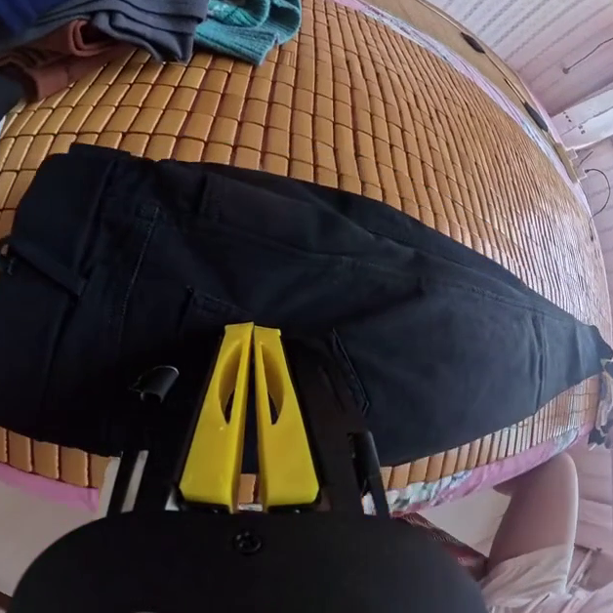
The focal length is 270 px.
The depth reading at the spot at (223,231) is 0.169 metres.
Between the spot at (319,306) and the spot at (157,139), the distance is 0.189 metres.
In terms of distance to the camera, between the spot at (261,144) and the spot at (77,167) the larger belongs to the spot at (261,144).
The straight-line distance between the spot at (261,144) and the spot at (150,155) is 0.094 metres.
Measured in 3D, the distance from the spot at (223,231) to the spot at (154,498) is 0.154 metres.
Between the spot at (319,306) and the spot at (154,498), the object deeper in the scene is the spot at (319,306).
